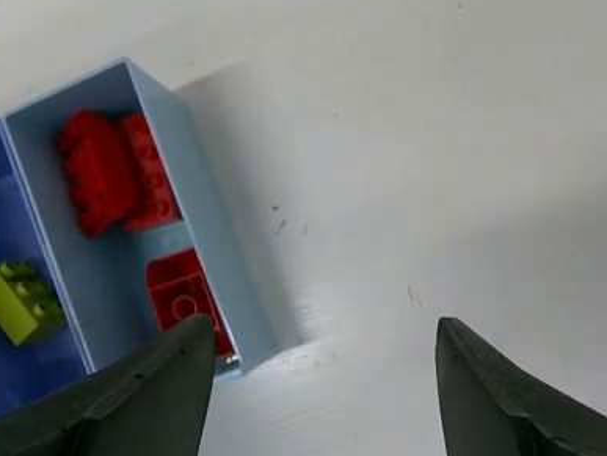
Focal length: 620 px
### From this vantage point, how far off is the bins at (215, 289) (millimeters)? Just the number.
299

### In terms of depth, which comes first from the camera: the spot at (39, 292) or the spot at (184, 370)?
spot at (184, 370)

### 210 mm — is the spot at (334, 152) closer than that to the camera?
no

### how far between the bins at (215, 289) and the spot at (565, 202)
(Unit: millimeters) Just the number.
196

### depth of the spot at (538, 179)
(Unit: millimeters) Just the number.
337

### From where this photo was taken, how far away is the spot at (104, 253) (millimeters)? Just the number.
358

### For this image, determine the depth of the spot at (251, 295). (Unit: millimeters) Just the number.
354

